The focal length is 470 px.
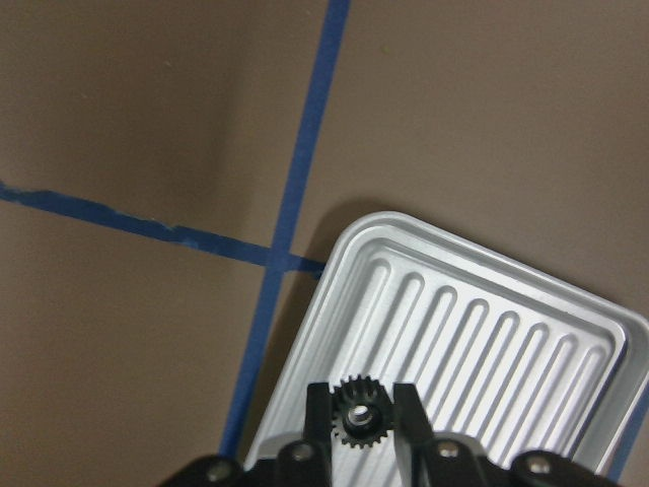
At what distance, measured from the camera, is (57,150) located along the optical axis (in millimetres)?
216

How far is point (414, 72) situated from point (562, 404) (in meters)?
0.208

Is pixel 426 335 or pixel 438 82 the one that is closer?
pixel 438 82

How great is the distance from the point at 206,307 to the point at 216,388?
0.146 ft

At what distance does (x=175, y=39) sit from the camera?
0.699 feet

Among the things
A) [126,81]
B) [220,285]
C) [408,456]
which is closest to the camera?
[408,456]

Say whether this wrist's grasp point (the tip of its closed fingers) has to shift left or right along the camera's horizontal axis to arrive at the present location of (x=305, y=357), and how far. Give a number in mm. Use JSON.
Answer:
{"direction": "left", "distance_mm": 23}

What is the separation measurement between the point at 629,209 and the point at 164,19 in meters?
0.258

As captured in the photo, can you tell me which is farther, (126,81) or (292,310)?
(292,310)

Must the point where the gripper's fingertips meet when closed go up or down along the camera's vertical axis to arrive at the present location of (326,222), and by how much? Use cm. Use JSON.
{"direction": "up", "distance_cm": 6.8}

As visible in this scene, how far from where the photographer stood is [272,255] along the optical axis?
0.784ft

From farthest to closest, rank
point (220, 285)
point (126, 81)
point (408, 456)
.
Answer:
point (220, 285) → point (126, 81) → point (408, 456)

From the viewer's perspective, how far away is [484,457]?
0.123 meters

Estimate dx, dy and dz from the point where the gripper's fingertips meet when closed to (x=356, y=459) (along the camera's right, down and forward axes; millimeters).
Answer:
(5, 64, 106)

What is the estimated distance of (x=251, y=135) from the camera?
22.6 centimetres

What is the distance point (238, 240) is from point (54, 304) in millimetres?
95

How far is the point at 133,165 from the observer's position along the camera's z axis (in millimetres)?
222

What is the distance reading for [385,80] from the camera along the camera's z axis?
0.229 m

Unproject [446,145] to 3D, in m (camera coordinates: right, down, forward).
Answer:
(0.061, -0.050, 0.240)

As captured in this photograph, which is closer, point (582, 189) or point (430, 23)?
point (430, 23)

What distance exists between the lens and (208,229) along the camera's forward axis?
0.232 metres

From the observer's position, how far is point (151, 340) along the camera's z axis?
23.9 centimetres

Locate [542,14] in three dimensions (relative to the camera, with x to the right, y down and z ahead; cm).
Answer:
(10.7, -11.4, 23.3)

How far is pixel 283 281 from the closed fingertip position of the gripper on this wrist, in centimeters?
9.7

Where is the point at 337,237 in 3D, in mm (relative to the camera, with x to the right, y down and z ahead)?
(5, -3, 241)

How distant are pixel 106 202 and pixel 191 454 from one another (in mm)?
140

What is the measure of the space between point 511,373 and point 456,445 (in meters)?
0.174
